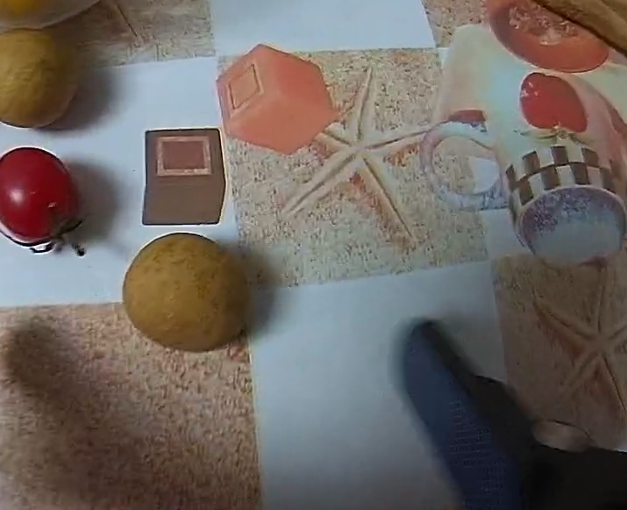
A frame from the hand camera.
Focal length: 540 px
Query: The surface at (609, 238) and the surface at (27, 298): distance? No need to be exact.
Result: 0.17 m.
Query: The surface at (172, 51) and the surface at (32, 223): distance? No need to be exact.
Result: 0.06 m.
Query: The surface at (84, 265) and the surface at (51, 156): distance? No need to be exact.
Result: 0.03 m.
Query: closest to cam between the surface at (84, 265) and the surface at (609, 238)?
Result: The surface at (84, 265).
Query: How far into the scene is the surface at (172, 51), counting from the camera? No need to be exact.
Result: 0.14 m.
